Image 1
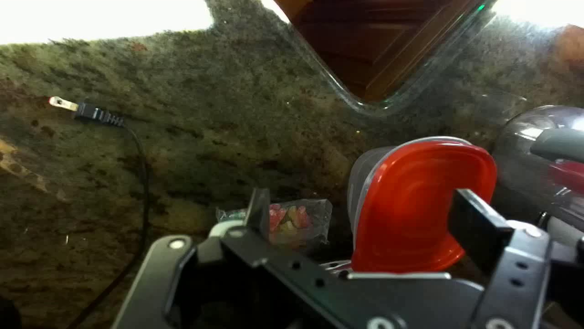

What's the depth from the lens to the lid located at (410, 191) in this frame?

34.1 centimetres

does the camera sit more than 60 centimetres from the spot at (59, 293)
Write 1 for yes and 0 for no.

0

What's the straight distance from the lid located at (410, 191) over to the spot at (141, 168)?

27.4 centimetres

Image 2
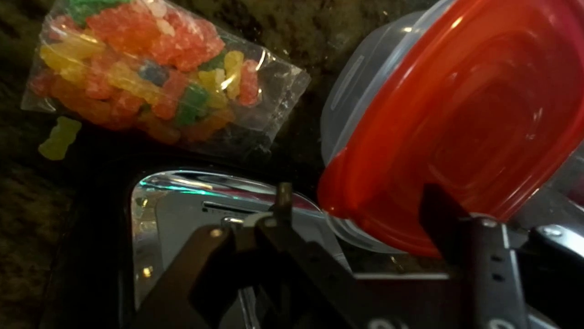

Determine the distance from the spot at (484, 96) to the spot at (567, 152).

8.5 centimetres

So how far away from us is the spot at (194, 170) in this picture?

20.3 centimetres

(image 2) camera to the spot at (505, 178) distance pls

21.4 centimetres

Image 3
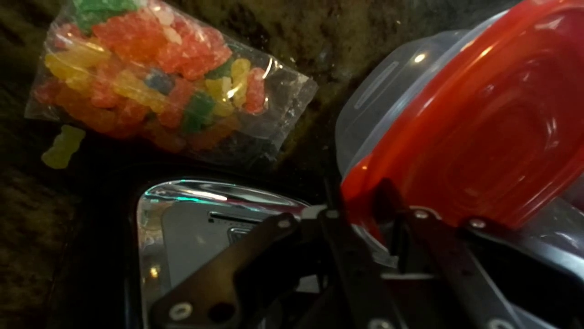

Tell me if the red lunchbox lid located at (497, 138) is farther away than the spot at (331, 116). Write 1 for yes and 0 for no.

0

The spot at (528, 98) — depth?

17.7 centimetres

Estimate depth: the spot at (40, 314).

25.4 centimetres

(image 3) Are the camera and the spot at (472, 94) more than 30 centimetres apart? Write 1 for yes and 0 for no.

0

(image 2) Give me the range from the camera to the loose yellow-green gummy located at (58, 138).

19.8 centimetres

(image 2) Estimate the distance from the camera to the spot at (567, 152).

21.2 centimetres

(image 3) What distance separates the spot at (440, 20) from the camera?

23.9 centimetres

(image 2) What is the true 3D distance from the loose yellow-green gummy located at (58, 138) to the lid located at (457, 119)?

22.7 centimetres

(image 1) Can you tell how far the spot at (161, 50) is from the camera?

30.3 centimetres

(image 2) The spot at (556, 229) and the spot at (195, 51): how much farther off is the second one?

7.0 centimetres

